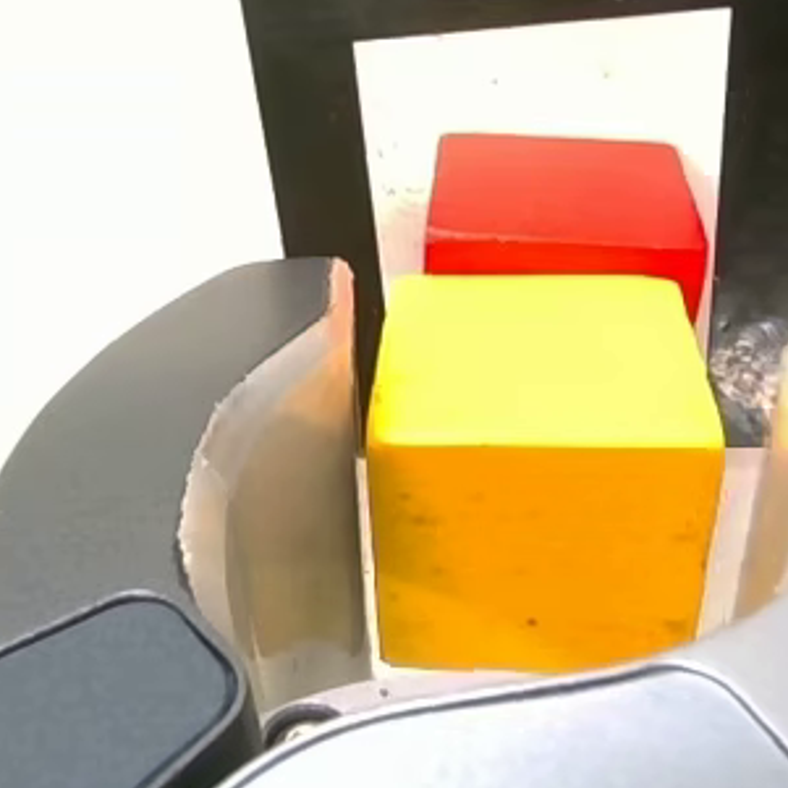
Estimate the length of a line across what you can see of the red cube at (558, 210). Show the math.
Physical span ≈ 4.1 cm
Endpoints: (433, 188), (707, 237)
Span in pixels = √((707 − 433)² + (237 − 188)²) = 278 px
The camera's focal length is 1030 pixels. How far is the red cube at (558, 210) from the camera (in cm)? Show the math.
Distance = focal length × physical span ÷ span in pixels = 1030 × 4.1 ÷ 278 = 15.2 cm
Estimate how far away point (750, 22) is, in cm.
16.3
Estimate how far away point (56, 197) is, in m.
0.196
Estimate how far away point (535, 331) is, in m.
0.131
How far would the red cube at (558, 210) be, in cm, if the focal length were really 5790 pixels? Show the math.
Distance = focal length × physical span ÷ span in pixels = 5790 × 4.1 ÷ 278 = 85.4 cm
